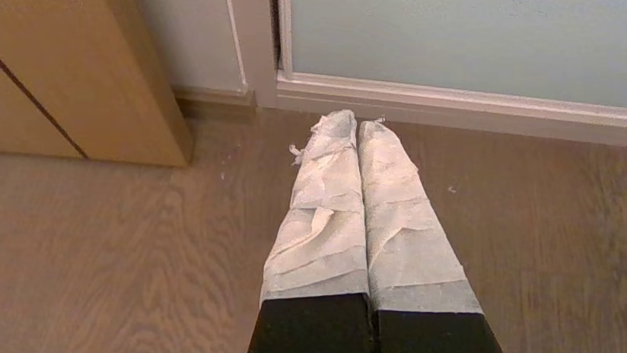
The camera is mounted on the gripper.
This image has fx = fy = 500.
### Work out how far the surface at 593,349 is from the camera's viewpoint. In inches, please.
28.2 in

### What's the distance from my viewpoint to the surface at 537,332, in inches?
28.4 in

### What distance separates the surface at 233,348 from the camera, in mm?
700 mm

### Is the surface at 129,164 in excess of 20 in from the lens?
Yes

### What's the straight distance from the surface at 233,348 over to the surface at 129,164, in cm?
33.3 cm

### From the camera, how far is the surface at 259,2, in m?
0.595 m

